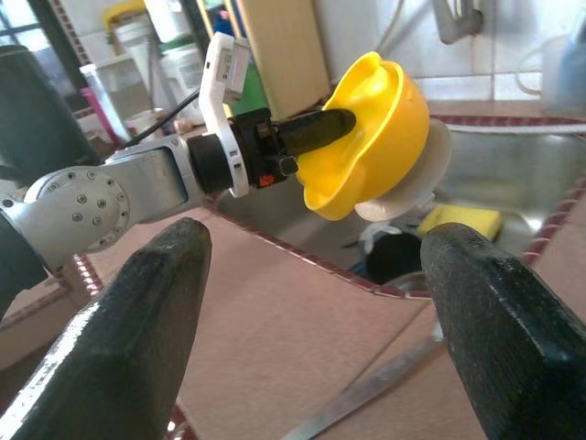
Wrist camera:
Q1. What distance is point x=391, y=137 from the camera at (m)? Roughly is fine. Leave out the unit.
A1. 0.24

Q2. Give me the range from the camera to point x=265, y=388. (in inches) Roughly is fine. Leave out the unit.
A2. 9

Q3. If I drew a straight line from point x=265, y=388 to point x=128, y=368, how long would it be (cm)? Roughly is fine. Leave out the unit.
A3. 19

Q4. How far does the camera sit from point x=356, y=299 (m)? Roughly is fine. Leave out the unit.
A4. 0.27

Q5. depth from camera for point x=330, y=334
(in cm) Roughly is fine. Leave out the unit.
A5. 25

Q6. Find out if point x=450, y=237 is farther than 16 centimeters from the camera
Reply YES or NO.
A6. NO

